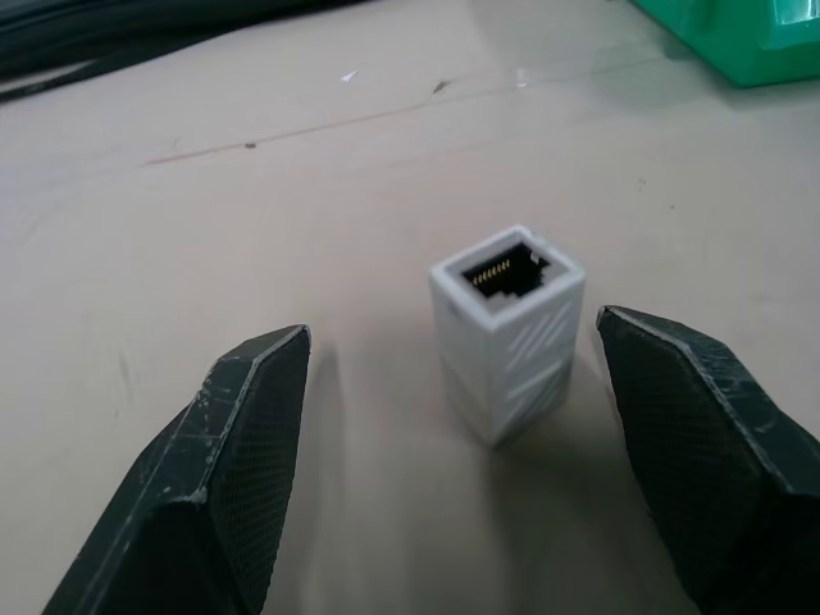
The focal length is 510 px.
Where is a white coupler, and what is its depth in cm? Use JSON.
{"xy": [506, 331], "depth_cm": 7.7}
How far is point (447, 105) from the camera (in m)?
0.20
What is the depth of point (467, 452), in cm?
9.5
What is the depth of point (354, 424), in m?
0.10
